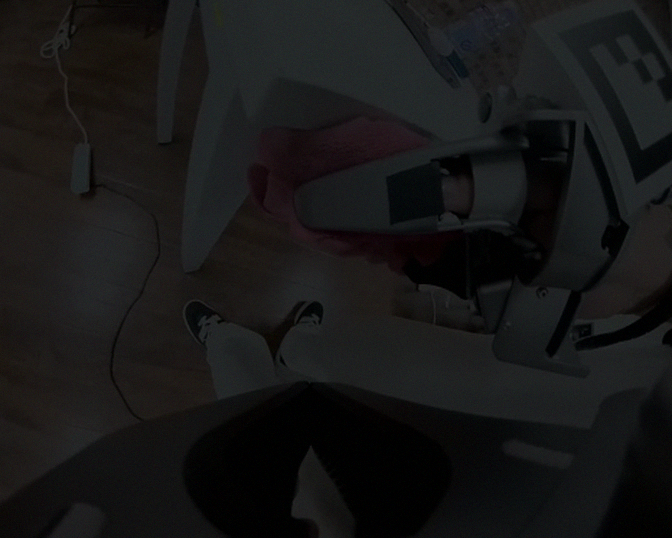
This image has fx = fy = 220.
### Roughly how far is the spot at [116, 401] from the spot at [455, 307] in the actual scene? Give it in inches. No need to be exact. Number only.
96

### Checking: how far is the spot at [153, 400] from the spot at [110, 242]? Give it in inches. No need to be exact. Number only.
20

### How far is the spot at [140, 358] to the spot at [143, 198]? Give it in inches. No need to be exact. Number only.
21

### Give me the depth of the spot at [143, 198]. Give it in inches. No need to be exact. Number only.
21

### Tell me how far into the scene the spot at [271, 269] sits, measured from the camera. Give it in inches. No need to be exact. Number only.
33

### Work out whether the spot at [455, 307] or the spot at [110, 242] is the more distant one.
spot at [455, 307]

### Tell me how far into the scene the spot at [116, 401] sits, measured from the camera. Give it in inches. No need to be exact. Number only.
16

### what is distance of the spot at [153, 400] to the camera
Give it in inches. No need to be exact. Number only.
19

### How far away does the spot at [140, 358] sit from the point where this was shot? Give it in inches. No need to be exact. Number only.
19

